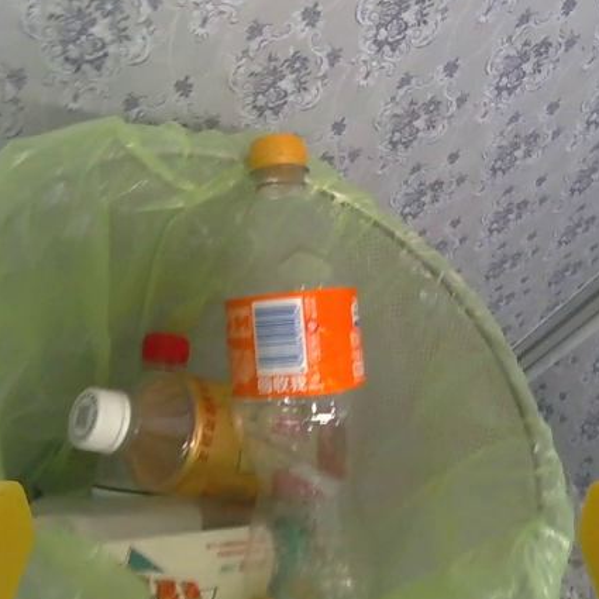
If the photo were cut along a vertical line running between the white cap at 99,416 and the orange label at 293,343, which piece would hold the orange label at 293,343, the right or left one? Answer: right
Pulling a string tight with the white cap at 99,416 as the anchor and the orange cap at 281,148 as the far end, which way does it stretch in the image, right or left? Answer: right
